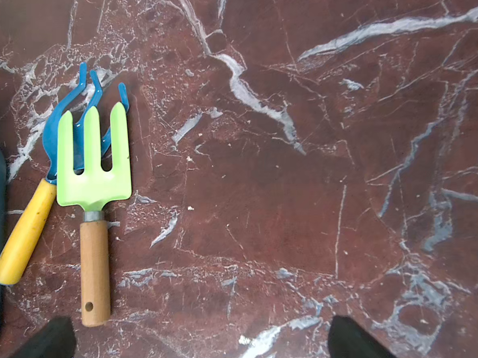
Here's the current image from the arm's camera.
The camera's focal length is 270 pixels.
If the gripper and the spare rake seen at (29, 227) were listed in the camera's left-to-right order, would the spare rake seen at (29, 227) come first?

yes

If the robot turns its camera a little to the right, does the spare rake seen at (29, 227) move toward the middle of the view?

no

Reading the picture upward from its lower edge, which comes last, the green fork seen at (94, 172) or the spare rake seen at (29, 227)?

the green fork

